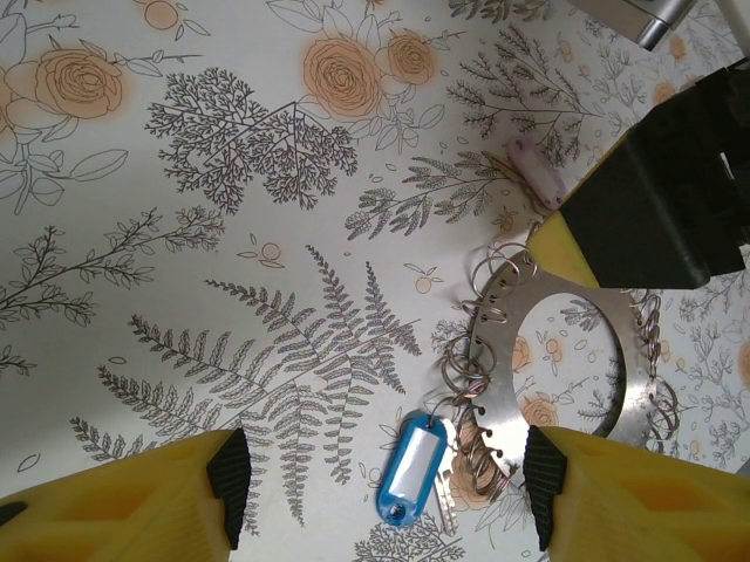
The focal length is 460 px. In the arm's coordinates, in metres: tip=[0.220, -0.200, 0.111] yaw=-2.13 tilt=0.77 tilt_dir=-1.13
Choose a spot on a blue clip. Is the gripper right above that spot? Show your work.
Blue clip: pixel (415, 463)
Where the gripper would land: (272, 408)
Gap right in the image ≈ 0.063 m
Gap up in the image ≈ -0.028 m
Image right, in the arm's axes = (cos(yaw), sin(yaw)) = (cos(-2.13), sin(-2.13)) = (-0.531, -0.848)
Image up, in the arm's axes = (-sin(yaw), cos(yaw)) = (0.848, -0.531)
Move = gap right × image right + gap up × image up = 0.063 × (-0.531, -0.848) + (-0.028) × (0.848, -0.531) = (-0.057, -0.039) m
Goal = tip + move = (0.220, -0.200) + (-0.057, -0.039) = (0.163, -0.239) m
Distance to move = √((-0.057)² + (-0.039)²) = 0.069 m
Lined up (within 0.02 m)? 0.069 ≥ 0.02, so no
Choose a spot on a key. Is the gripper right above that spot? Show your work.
Key: pixel (447, 502)
Where the gripper would land: (272, 408)
Gap right in the image ≈ 0.080 m
Gap up in the image ≈ -0.047 m
Image right, in the arm's axes = (cos(yaw), sin(yaw)) = (cos(-2.13), sin(-2.13)) = (-0.531, -0.848)
Image up, in the arm's axes = (-sin(yaw), cos(yaw)) = (0.848, -0.531)
Move = gap right × image right + gap up × image up = 0.080 × (-0.531, -0.848) + (-0.047) × (0.848, -0.531) = (-0.082, -0.043) m
Goal = tip + move = (0.220, -0.200) + (-0.082, -0.043) = (0.138, -0.243) m
Distance to move = √((-0.082)² + (-0.043)²) = 0.093 m
Lined up (within 0.02 m)? 0.093 ≥ 0.02, so no
